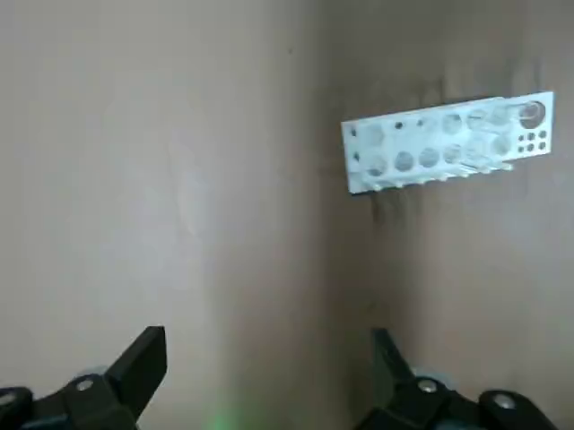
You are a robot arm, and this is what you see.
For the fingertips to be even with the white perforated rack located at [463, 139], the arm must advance 256 mm.
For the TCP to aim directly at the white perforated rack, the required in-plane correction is 202 mm to the right and 111 mm up.
